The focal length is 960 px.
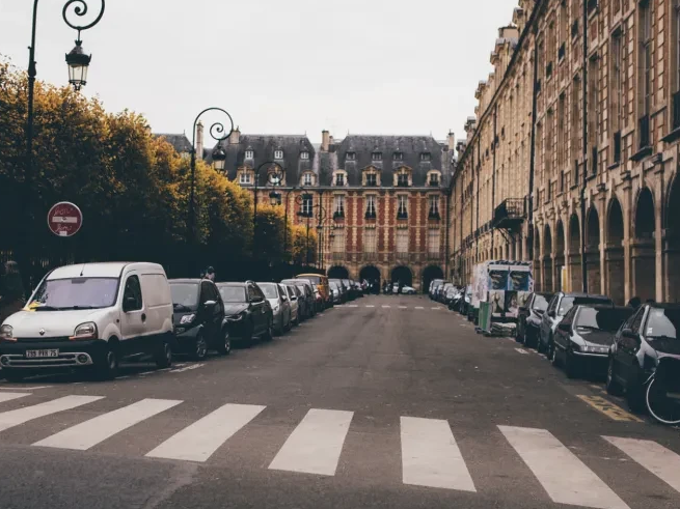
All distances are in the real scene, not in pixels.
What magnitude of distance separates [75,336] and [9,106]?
48.9ft

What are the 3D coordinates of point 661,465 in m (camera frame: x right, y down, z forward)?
(2.75, 1.81, 8.19)

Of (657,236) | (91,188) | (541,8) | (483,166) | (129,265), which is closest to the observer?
(129,265)

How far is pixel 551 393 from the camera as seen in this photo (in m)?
14.0

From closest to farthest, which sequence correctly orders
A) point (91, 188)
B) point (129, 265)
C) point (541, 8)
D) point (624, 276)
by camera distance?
1. point (129, 265)
2. point (624, 276)
3. point (91, 188)
4. point (541, 8)

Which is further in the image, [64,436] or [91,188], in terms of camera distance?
[91,188]

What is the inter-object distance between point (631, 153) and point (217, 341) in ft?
47.6

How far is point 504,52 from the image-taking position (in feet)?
203

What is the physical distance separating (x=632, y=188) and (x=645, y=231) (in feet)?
4.33

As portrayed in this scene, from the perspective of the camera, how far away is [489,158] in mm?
68214

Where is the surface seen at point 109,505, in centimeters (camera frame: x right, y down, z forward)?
(-140, 153, 584)

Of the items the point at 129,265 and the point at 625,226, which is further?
the point at 625,226

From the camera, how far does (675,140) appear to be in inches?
940

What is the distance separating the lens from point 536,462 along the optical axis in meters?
8.01

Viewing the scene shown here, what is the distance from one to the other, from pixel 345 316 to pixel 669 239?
1920 centimetres

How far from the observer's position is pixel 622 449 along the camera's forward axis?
9028 millimetres

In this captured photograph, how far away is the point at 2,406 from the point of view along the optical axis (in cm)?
1083

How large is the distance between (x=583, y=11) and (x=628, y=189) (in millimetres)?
10125

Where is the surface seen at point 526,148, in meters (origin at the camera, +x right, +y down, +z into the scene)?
(9.56, -5.41, 49.37)

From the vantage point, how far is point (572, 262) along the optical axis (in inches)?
1463

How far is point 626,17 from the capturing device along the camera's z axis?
29506 mm

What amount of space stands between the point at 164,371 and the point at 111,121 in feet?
92.2

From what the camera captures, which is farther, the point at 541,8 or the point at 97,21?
the point at 541,8
